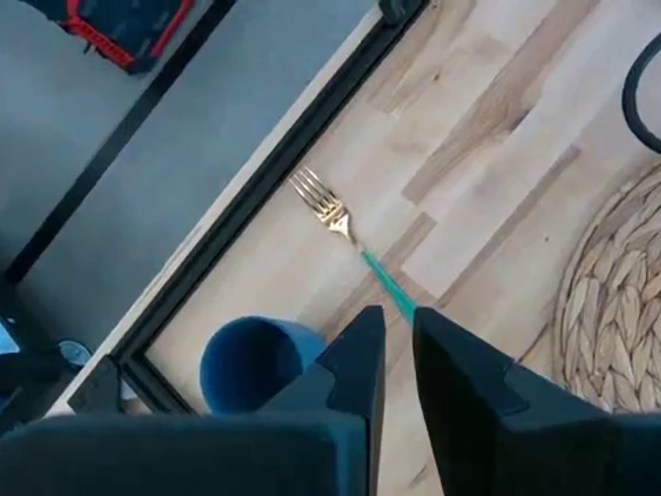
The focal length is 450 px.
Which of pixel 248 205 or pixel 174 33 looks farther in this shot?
pixel 174 33

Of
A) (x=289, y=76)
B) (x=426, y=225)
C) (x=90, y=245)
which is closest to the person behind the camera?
(x=426, y=225)

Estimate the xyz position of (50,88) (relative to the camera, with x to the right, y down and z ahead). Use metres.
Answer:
(-1.028, -0.586, 1.717)

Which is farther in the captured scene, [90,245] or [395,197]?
[90,245]

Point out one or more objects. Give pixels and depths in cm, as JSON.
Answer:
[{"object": "green-handled fork", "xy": [349, 234], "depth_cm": 40.6}]

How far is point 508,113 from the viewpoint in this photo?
38.0 centimetres

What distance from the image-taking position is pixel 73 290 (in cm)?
156.8

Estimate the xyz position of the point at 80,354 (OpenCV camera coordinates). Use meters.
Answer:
(-0.781, 0.335, 1.450)

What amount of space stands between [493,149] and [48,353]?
136.9 centimetres

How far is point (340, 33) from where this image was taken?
1382 mm

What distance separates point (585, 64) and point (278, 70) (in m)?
1.203

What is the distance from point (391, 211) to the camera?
400 mm

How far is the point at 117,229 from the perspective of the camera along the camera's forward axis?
1.545 metres

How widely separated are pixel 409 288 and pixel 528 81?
0.686ft

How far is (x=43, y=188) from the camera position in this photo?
166.7 cm

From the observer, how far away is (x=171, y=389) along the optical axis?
1.439 ft

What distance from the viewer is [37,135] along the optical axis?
67.23 inches

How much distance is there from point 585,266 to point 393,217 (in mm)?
164
